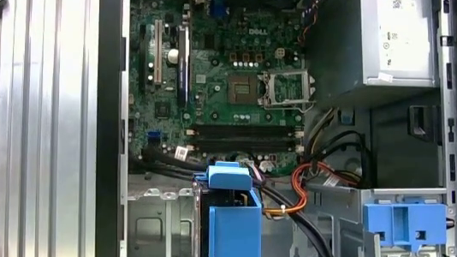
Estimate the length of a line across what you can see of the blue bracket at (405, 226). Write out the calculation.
Physical size ≈ 4.1 cm
Edges: (405, 203), (405, 247)
Size in the image = 247 − 203 = 44 px
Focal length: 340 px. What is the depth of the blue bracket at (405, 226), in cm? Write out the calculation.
Depth = focal length × physical size ÷ size in the image = 340 × 4.1 ÷ 44 = 31.7 cm
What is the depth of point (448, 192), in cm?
33.1
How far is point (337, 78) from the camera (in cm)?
39.3
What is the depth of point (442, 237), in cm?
32.3
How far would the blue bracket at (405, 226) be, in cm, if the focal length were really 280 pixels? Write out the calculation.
Depth = focal length × physical size ÷ size in the image = 280 × 4.1 ÷ 44 = 26.1 cm
